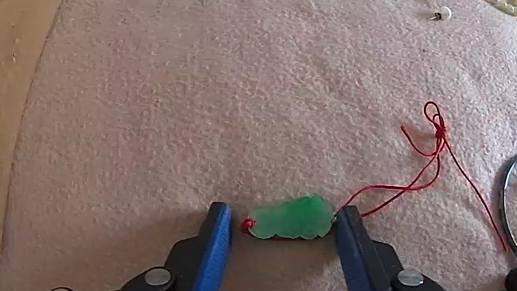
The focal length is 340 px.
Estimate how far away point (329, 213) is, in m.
0.121
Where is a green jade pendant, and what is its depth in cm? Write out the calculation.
Pixel: (299, 218)
Endpoints: (285, 200), (293, 238)
Span in pixels = sqrt((293 - 285)^2 + (238 - 200)^2) = 39 px
Physical span ≈ 1.4 cm
Depth = focal length * physical span / span in pixels = 340 * 1.4 / 39 = 12.2 cm
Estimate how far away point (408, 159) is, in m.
0.140
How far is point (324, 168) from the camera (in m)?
0.134
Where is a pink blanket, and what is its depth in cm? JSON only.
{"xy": [244, 50], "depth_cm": 15.8}
